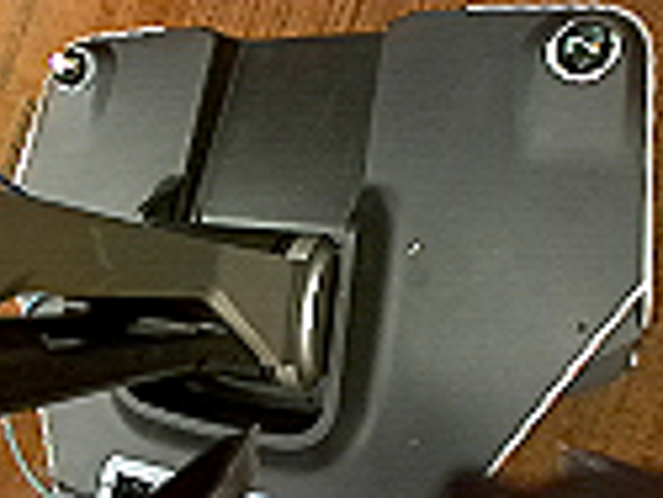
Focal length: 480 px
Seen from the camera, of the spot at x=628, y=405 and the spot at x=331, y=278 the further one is the spot at x=628, y=405.
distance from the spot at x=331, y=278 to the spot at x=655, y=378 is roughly 0.483 meters
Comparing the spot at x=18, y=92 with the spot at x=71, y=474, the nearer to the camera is the spot at x=71, y=474.
